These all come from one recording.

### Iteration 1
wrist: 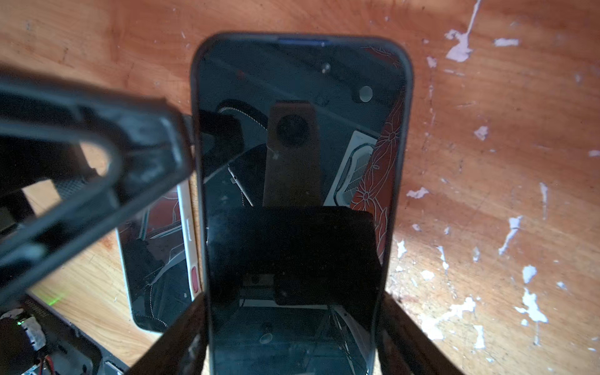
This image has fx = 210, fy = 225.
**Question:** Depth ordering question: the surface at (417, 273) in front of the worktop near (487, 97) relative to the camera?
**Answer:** no


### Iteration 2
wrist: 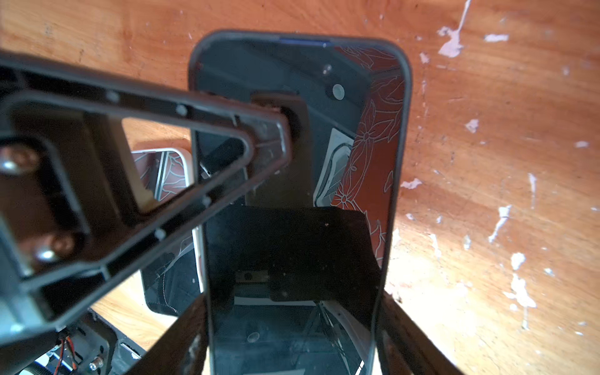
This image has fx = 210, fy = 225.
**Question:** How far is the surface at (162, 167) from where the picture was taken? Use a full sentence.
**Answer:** The surface at (162, 167) has a depth from the camera of 180 millimeters.

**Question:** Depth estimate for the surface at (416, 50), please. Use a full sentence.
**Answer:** The distance between the camera and the surface at (416, 50) comes out to 124 millimeters.


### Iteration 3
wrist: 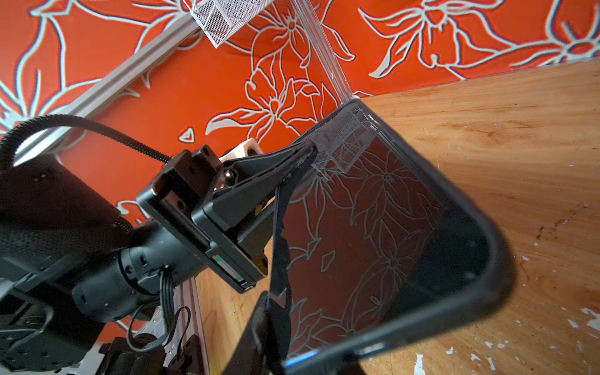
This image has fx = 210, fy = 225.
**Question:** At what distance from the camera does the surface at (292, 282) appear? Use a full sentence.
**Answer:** From the viewpoint of this photo, the surface at (292, 282) is 80 millimeters away.

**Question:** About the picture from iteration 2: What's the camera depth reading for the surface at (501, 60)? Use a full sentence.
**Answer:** Seen from the camera, the surface at (501, 60) lies at a depth of 114 millimeters.

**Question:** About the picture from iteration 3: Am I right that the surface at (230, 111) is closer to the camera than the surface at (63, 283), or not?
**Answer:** no


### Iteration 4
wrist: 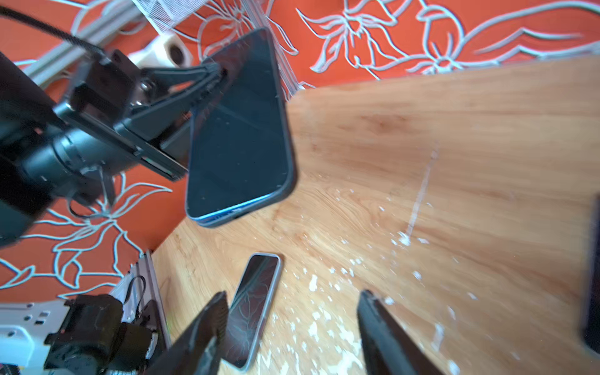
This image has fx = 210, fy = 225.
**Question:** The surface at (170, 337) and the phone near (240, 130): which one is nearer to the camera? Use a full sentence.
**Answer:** Comparing how far the surface at (170, 337) and the phone near (240, 130) are from the camera, the nearer is the phone near (240, 130).

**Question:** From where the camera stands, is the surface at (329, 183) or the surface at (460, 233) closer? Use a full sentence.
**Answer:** The surface at (329, 183) and the surface at (460, 233) differ in depth, and the closer of them is the surface at (460, 233).

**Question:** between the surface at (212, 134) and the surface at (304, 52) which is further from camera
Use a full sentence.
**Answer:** Between the surface at (304, 52) and the surface at (212, 134), the one that lies farther from the camera is the surface at (304, 52).

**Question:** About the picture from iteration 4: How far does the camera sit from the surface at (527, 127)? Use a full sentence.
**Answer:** The camera depth at the surface at (527, 127) is 290 millimeters.

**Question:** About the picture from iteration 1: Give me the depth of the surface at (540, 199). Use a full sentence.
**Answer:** The surface at (540, 199) has a depth from the camera of 114 millimeters.

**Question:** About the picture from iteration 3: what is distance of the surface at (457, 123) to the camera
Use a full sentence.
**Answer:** The surface at (457, 123) sits 382 millimeters from the camera.

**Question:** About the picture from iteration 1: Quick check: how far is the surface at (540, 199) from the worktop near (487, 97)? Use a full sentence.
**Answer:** The segment joining the surface at (540, 199) and the worktop near (487, 97) has a length of 60 millimeters.

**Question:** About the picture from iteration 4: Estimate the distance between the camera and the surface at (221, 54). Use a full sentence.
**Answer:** The range from the camera to the surface at (221, 54) is 184 millimeters.

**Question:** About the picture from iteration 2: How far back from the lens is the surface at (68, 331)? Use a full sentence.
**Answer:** The range from the camera to the surface at (68, 331) is 259 millimeters.

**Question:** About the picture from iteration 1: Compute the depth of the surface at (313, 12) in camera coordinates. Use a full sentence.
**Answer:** The surface at (313, 12) sits 130 millimeters from the camera.

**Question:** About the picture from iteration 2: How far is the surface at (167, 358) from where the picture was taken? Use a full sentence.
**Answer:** The range from the camera to the surface at (167, 358) is 61 millimeters.

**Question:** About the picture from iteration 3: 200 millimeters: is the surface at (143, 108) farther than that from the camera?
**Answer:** yes

